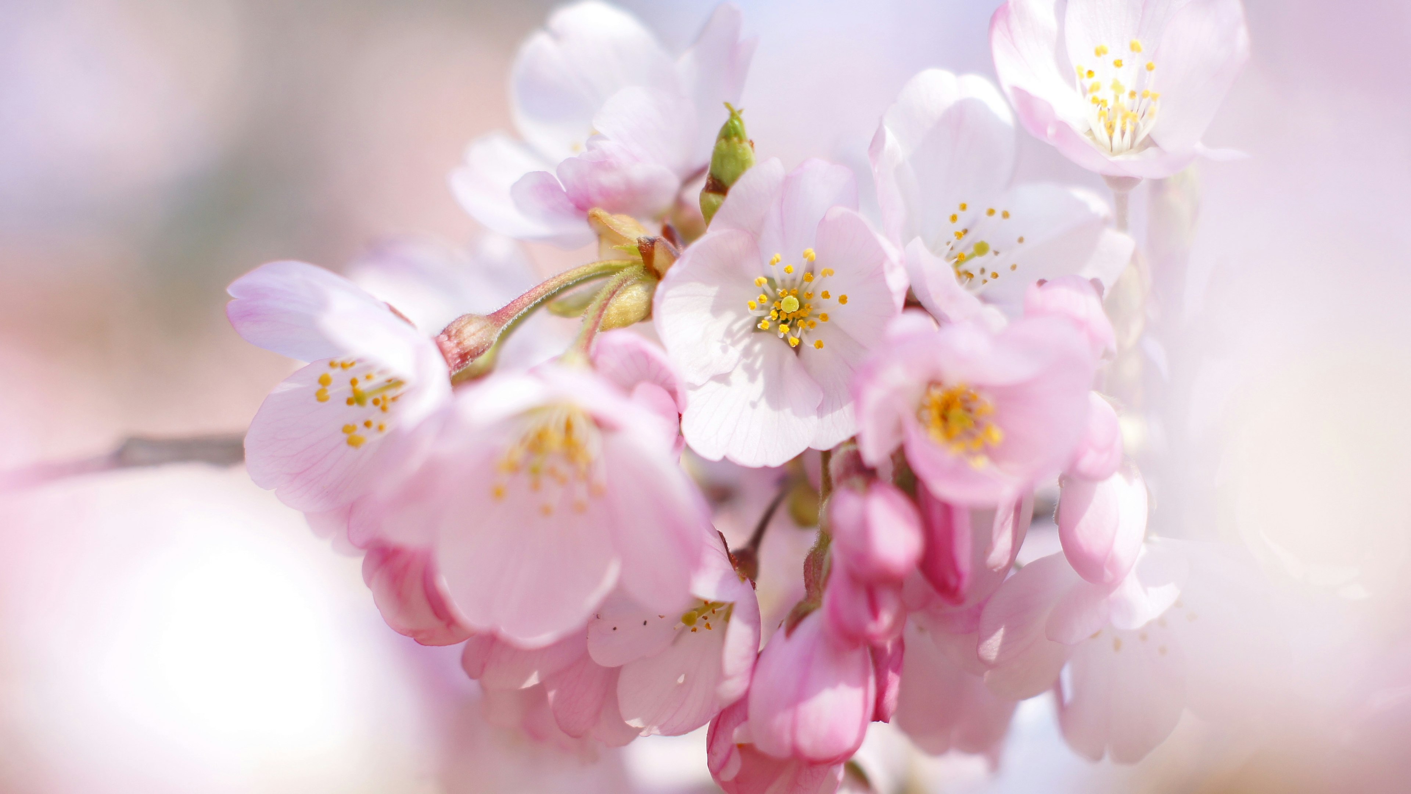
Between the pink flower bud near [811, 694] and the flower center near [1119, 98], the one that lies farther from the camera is the flower center.
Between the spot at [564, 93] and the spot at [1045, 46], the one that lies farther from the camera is the spot at [564, 93].
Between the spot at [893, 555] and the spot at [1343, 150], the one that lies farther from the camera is the spot at [1343, 150].
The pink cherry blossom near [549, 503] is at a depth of 7.9 cm.
